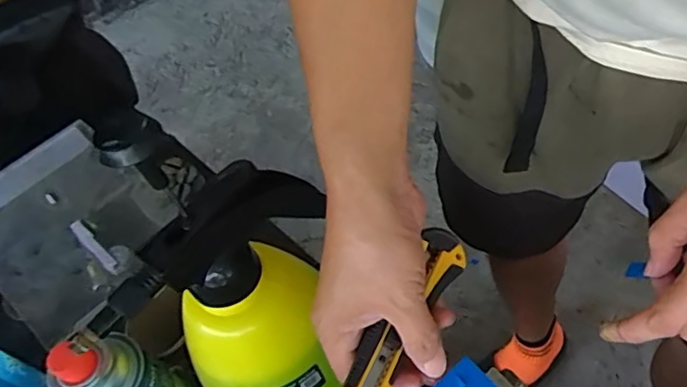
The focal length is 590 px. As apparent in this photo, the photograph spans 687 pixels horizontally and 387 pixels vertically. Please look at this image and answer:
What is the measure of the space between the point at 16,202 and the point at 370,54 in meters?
0.472

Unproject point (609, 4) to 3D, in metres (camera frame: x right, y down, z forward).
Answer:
(0.146, -0.103, 0.310)

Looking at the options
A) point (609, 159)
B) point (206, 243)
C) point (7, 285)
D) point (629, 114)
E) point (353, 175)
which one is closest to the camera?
point (353, 175)

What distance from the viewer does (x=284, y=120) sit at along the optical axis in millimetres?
1589

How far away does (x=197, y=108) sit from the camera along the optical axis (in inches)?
66.61

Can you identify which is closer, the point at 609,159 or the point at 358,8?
the point at 358,8

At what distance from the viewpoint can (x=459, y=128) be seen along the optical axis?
1.817 ft

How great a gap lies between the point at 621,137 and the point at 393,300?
9.69 inches

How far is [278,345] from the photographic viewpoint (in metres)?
0.435

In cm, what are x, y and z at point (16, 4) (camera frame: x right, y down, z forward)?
(-38.3, -22.3, 78.4)

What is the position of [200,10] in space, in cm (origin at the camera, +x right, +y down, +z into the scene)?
(-42.7, -56.2, 194.5)

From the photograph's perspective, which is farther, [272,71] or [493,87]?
[272,71]

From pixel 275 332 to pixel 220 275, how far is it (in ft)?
0.208

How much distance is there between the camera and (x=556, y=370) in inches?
42.56

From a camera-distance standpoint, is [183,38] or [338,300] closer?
[338,300]

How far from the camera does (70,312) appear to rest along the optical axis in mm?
659

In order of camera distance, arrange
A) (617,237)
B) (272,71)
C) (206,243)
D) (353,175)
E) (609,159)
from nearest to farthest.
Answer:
(353,175)
(206,243)
(609,159)
(617,237)
(272,71)

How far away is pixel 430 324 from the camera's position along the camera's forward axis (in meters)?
0.349

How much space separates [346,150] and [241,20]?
1.638 m

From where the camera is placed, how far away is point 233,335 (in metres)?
0.427

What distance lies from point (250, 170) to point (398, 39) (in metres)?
0.123

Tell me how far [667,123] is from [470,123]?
175mm

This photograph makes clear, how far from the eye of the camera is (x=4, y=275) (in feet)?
1.845
